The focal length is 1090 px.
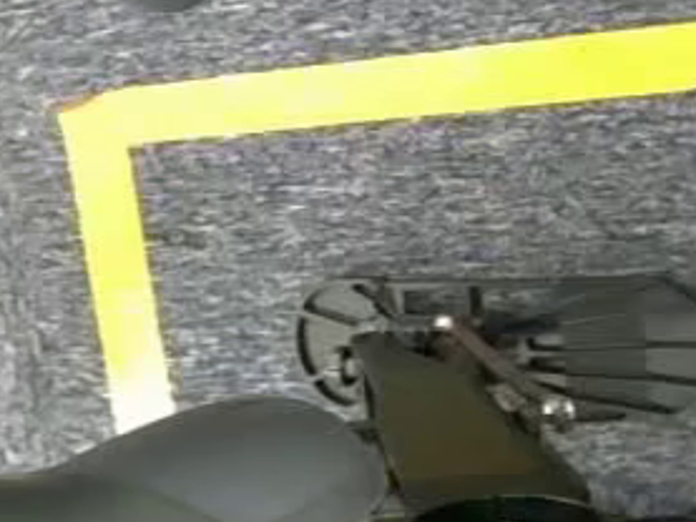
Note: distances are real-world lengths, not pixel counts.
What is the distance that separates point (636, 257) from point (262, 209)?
0.975ft

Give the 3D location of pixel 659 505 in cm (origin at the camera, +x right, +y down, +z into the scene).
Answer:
(23.8, 18.6, 83.8)

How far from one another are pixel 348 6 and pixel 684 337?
0.35 meters

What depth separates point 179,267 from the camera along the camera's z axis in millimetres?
915

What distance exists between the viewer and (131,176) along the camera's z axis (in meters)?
0.92

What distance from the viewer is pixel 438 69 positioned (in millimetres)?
812

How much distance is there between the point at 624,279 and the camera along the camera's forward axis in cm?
80.4

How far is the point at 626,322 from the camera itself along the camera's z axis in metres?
0.81

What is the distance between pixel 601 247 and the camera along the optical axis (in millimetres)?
808

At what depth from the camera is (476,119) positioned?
0.81 meters

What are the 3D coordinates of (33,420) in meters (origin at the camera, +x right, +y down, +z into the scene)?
(-0.281, 0.141, 0.989)

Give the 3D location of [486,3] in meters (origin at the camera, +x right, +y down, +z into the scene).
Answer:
(0.102, -0.191, 0.791)

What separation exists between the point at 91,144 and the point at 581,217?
0.41 meters

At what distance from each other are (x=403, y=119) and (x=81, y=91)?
284mm

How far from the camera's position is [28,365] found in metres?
0.98

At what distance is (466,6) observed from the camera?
797mm
